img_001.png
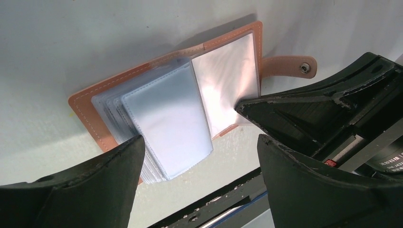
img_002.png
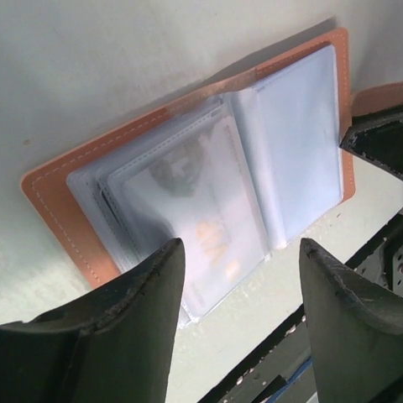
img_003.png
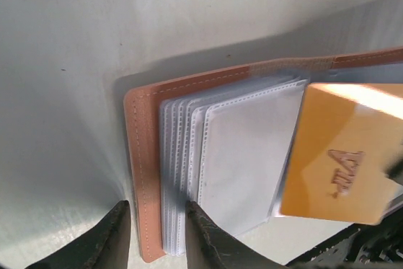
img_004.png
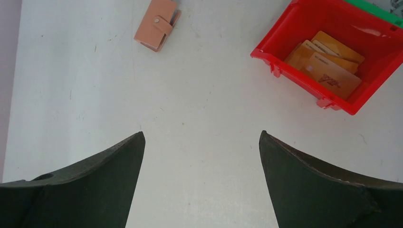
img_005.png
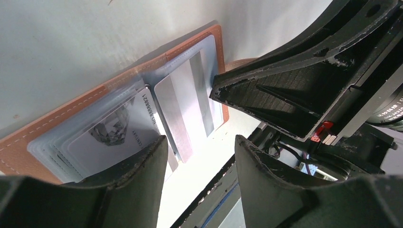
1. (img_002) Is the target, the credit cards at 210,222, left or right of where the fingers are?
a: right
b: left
b
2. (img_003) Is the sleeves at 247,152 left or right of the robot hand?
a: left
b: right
b
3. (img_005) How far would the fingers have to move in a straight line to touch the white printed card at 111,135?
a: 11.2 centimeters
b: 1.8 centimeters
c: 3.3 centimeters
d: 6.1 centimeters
d
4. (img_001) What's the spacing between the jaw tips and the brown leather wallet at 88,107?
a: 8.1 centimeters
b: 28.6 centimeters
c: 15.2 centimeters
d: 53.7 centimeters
a
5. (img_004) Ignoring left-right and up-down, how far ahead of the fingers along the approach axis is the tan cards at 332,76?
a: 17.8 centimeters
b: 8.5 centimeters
a
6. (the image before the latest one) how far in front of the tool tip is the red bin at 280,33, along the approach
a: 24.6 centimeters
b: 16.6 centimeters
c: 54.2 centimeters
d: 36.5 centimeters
a
